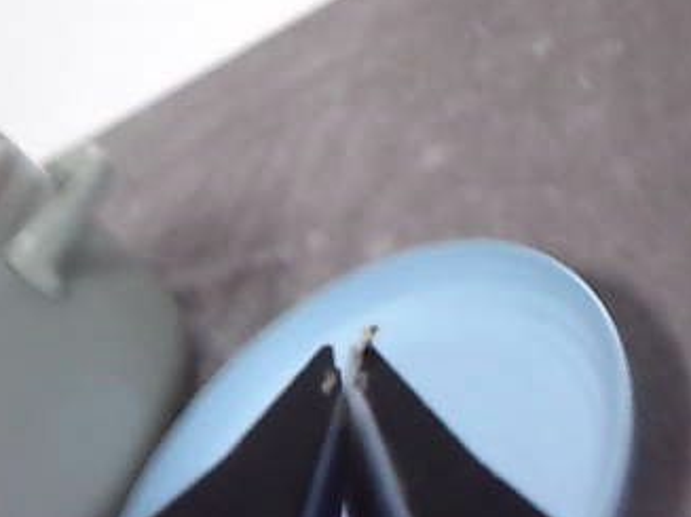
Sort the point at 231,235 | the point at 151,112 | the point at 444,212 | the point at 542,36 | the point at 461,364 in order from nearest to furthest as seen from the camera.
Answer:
the point at 461,364 → the point at 444,212 → the point at 542,36 → the point at 231,235 → the point at 151,112

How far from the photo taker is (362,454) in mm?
105

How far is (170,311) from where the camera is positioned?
1.459 feet

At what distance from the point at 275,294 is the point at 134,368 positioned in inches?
4.04

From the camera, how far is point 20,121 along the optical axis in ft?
3.115

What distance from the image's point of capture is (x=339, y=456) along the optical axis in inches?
4.35

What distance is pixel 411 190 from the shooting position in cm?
47.6

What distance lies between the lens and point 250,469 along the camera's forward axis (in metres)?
0.094

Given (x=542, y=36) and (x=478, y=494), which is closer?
(x=478, y=494)

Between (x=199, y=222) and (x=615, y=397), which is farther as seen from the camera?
(x=199, y=222)

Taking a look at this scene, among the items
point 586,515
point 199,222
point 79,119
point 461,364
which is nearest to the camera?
point 586,515

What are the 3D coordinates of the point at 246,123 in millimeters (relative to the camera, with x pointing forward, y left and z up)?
(692, 73, 99)

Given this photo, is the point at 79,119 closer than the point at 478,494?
No

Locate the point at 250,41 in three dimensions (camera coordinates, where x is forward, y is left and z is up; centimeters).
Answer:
(84.7, 8.6, 19.7)

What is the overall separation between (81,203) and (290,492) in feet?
0.974

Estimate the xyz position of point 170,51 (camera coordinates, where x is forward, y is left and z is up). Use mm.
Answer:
(870, 162, 192)

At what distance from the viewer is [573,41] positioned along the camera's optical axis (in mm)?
489

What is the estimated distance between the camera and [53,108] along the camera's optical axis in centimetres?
93.3

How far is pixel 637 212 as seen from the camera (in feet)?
1.180

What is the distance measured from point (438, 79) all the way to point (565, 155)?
15.6cm

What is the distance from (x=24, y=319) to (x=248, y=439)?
282 millimetres

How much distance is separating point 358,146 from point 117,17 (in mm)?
401

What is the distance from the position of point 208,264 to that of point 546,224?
0.766 ft
